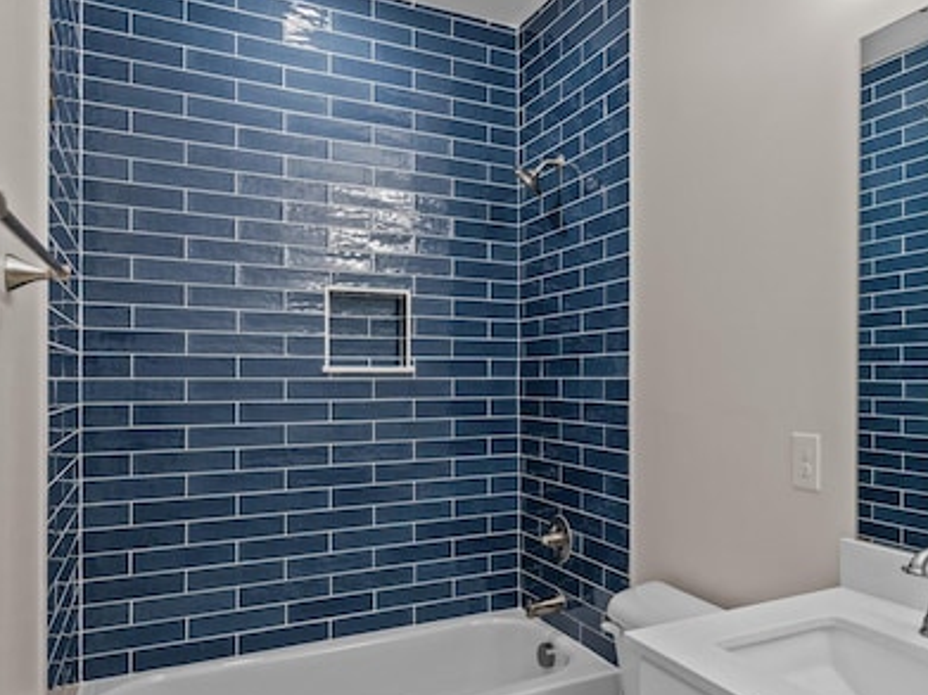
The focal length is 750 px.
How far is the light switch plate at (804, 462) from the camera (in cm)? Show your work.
Opposite edges: (807, 432), (807, 491)
True size ≈ 13.0 cm
Size in the image = 491 - 432 = 59 px
Distance from the camera = focal length × true size / size in the image = 750 × 13.0 / 59 = 165.3 cm
